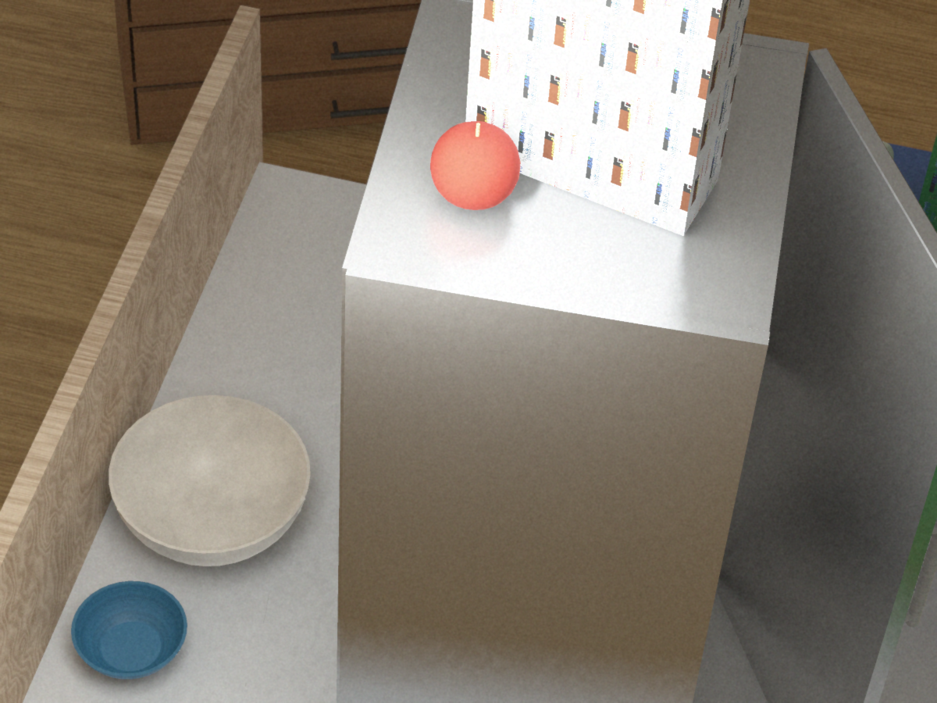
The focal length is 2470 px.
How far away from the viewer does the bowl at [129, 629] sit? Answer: 219 centimeters.
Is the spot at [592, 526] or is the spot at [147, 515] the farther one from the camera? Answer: The spot at [147, 515].
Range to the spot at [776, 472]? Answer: 203 centimeters.
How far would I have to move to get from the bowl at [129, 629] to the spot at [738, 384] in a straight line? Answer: 77 centimeters.
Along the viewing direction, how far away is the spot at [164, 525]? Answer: 226 centimeters.
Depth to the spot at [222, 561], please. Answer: 218 centimeters.
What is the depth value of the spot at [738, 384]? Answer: 163 centimeters.
